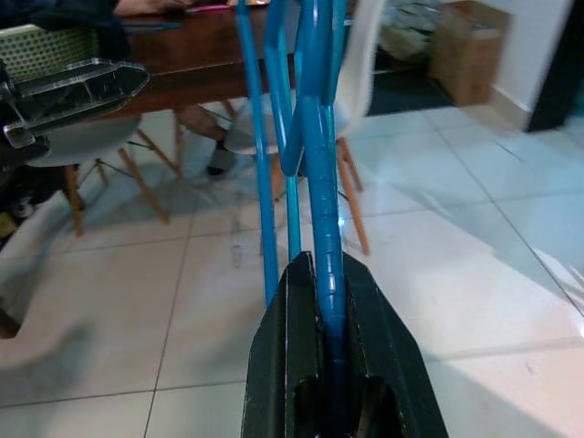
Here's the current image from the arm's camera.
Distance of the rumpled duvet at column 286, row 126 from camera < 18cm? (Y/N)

The camera can't see the rumpled duvet from here.

